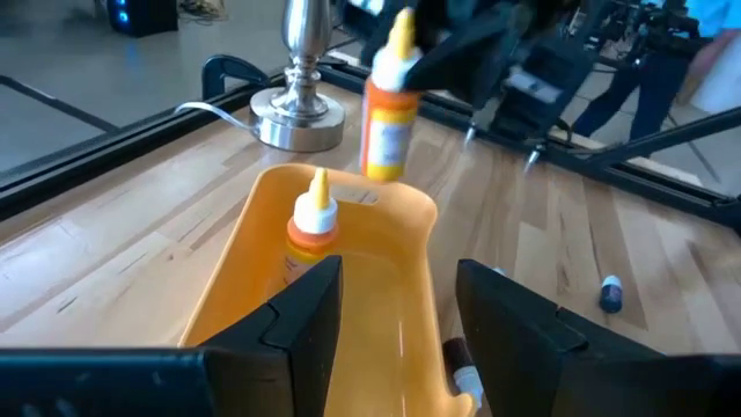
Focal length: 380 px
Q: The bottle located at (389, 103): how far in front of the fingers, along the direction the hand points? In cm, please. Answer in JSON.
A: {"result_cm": 13.3}
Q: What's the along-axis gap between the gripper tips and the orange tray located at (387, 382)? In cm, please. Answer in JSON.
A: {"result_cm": 10.7}
